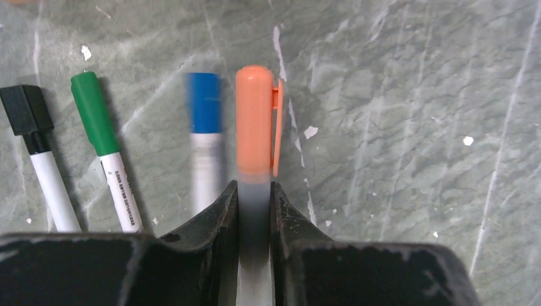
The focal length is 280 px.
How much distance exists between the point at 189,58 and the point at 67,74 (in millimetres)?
63

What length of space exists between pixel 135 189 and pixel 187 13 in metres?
0.10

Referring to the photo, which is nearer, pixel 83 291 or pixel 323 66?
pixel 83 291

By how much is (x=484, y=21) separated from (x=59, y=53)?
0.824 feet

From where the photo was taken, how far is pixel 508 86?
18.5cm

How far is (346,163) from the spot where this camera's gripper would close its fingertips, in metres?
0.06

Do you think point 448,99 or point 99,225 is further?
point 448,99

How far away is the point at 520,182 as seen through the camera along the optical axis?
19.7cm

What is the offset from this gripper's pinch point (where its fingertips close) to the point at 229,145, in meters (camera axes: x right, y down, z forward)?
(-0.017, -0.023, 0.011)

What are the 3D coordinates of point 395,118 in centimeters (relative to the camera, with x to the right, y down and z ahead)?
(8.0, -2.3, 17.5)

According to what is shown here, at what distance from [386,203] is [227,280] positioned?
13.4 cm

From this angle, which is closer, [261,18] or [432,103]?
[261,18]

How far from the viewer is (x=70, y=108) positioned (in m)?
0.14

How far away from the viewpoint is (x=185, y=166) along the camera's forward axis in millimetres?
158

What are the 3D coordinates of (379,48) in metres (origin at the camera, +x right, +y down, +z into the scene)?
(0.067, -0.065, 0.167)

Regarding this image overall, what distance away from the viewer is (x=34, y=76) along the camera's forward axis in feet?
0.46

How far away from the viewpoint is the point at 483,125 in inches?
7.32

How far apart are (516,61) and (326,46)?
0.439 feet

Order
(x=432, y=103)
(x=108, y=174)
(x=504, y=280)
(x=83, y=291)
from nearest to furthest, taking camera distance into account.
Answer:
(x=83, y=291)
(x=108, y=174)
(x=432, y=103)
(x=504, y=280)

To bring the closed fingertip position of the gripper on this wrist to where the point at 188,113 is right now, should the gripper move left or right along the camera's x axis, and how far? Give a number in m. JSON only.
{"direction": "left", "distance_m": 0.039}

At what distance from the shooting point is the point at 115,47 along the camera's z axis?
5.65 inches

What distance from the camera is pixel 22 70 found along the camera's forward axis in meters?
0.14

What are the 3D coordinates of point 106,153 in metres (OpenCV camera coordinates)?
(-0.085, 0.000, 0.143)

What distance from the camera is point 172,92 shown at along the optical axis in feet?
0.50

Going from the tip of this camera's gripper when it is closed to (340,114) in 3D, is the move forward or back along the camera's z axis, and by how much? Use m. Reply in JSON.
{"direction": "forward", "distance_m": 0.019}

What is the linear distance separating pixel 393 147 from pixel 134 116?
15.7 cm

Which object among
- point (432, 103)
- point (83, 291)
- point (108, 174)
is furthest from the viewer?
point (432, 103)
